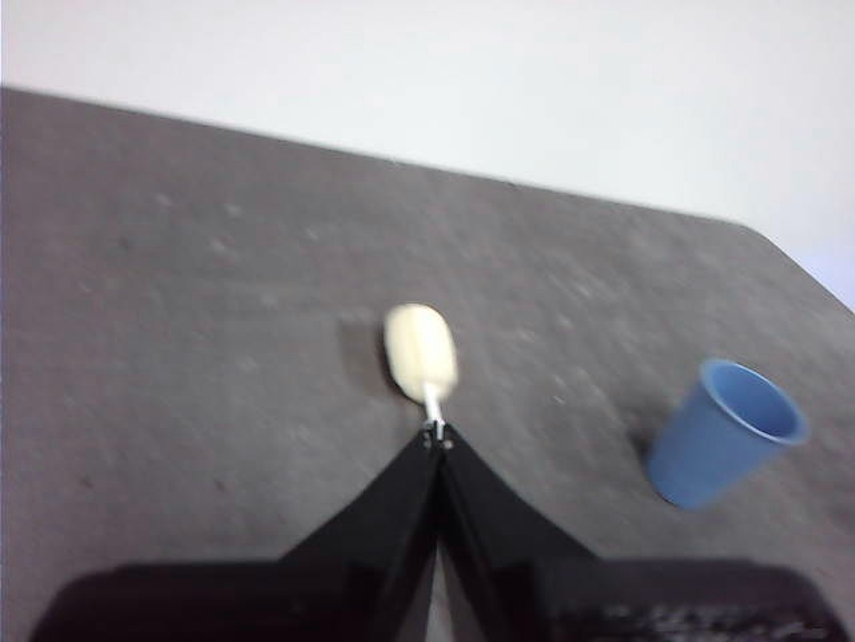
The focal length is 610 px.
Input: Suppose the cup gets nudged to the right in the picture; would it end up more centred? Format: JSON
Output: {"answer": "no"}
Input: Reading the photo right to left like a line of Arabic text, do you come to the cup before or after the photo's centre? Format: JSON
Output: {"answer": "before"}
